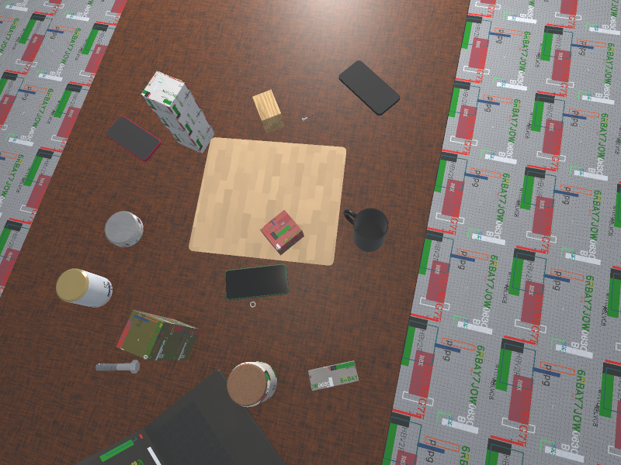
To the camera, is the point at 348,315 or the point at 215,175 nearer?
the point at 348,315

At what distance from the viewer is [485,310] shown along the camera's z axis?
67.28 inches

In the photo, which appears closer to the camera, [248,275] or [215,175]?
[248,275]

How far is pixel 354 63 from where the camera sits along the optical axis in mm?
1175

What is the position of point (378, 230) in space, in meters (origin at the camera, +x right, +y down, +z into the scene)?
(0.160, -0.005, 1.048)

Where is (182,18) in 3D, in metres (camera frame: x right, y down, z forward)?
(-0.365, -0.612, 1.273)

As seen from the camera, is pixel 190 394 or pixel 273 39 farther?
pixel 273 39

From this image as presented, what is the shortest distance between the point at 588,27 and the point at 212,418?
7.355 feet

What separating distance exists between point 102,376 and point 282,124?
0.74 meters

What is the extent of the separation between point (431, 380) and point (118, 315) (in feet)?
3.76

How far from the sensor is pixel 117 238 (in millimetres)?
1065

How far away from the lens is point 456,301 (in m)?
1.73

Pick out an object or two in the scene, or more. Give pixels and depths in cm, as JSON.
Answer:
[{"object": "phone", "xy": [369, 87], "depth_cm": 115.0}, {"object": "mug", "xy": [368, 228], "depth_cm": 105.1}]

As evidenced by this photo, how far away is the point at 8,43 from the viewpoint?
226.8 cm

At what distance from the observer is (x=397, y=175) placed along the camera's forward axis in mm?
1086

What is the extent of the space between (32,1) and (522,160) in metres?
2.55

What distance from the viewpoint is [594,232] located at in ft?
5.76

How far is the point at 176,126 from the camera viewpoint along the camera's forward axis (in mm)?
1037
